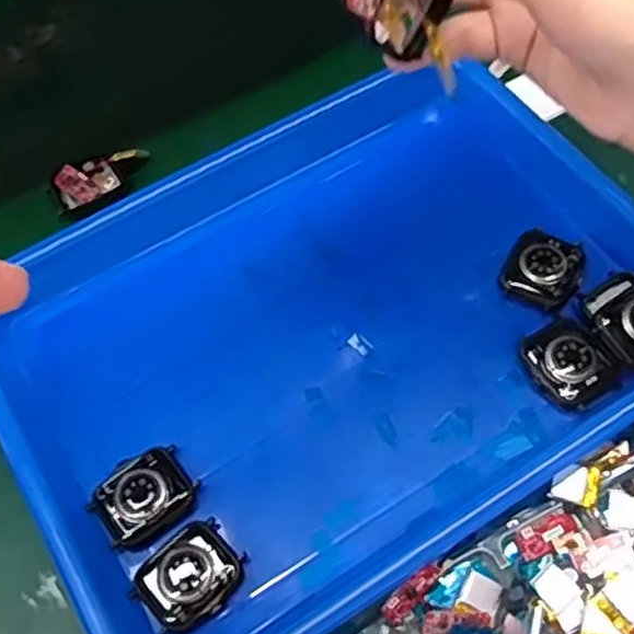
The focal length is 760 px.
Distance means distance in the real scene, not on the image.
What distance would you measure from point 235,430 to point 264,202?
0.451 ft

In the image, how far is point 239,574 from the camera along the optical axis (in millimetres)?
328

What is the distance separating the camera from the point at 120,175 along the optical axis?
47.8 centimetres

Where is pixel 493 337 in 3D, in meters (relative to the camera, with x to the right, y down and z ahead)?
(0.089, 0.011, 0.379)

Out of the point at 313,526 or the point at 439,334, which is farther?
the point at 439,334

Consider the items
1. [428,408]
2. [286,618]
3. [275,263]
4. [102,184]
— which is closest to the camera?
[286,618]

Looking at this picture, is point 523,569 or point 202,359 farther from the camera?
point 202,359

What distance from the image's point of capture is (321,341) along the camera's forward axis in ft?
1.266

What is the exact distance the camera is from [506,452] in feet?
1.148

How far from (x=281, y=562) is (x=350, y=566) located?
0.101 feet

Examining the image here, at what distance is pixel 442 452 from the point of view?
35.3cm

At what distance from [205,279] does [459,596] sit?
0.209 metres

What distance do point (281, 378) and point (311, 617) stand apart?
0.116 metres

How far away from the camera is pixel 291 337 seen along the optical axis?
390mm

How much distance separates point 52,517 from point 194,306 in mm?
134

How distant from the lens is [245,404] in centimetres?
37.4

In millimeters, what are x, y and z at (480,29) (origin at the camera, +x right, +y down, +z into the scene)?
(63, -111, 298)

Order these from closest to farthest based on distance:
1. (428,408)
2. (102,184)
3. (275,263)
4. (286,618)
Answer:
1. (286,618)
2. (428,408)
3. (275,263)
4. (102,184)

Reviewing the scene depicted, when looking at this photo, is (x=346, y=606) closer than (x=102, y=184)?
Yes

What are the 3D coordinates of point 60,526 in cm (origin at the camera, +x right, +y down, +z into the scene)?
(-11.2, 9.1, 32.6)

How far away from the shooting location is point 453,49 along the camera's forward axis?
30.3 cm

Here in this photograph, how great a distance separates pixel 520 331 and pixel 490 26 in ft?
0.486

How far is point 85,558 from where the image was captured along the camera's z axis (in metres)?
0.322
